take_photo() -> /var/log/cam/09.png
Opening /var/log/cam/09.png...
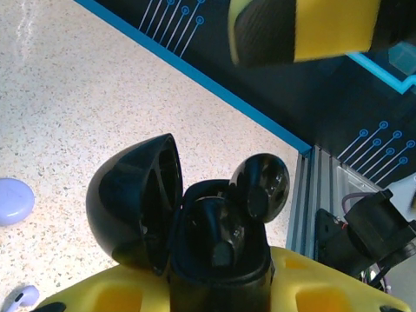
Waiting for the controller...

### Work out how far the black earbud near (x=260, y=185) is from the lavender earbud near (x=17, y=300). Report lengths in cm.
29 cm.

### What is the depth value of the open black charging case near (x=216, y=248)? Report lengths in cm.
6 cm.

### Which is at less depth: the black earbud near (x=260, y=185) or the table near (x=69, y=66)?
The black earbud.

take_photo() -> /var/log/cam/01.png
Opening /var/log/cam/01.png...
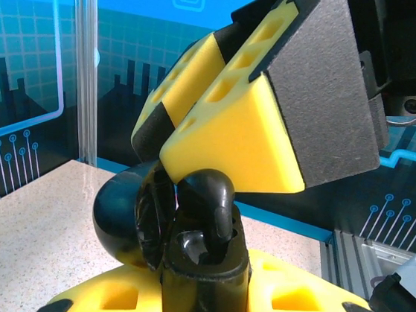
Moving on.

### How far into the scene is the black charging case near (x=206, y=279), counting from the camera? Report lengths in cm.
6 cm.

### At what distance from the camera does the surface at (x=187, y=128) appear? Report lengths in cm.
8 cm.

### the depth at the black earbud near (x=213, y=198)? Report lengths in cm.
7 cm.

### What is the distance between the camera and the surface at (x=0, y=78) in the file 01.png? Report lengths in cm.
57 cm.

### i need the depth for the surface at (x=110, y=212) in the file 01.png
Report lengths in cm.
8 cm.

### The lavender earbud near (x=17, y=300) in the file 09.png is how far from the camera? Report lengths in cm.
28 cm.

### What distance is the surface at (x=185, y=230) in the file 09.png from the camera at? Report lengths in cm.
7 cm.

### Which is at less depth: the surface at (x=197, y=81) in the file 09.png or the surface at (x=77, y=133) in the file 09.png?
The surface at (x=77, y=133) in the file 09.png.

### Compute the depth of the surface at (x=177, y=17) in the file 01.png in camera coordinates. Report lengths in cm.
67 cm.

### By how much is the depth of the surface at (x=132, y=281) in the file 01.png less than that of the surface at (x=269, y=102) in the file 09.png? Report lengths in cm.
68 cm.

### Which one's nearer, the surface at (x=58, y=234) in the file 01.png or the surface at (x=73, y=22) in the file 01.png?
The surface at (x=58, y=234) in the file 01.png.

